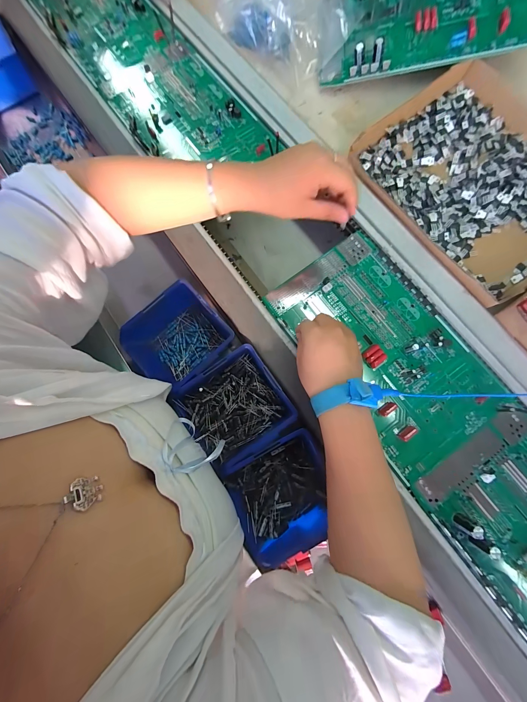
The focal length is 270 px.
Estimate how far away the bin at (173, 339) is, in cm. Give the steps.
Opposite edges: (136, 371), (211, 309)
Actual span ≈ 14.3 cm
Apparent span = sqrt((211 - 136)^2 + (371 - 309)^2) = 97 px
Distance = focal length * actual span / apparent span = 270 * 14.3 / 97 = 39.8 cm
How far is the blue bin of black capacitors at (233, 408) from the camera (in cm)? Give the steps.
Opposite edges: (196, 437), (277, 382)
Actual span ≈ 13.4 cm
Apparent span = sqrt((277 - 196)^2 + (437 - 382)^2) = 98 px
Distance = focal length * actual span / apparent span = 270 * 13.4 / 98 = 36.9 cm
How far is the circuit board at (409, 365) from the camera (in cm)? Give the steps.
Opposite edges: (317, 258), (461, 443)
Actual span ≈ 31.8 cm
Apparent span = sqrt((461 - 317)^2 + (443 - 258)^2) = 234 px
Distance = focal length * actual span / apparent span = 270 * 31.8 / 234 = 36.7 cm
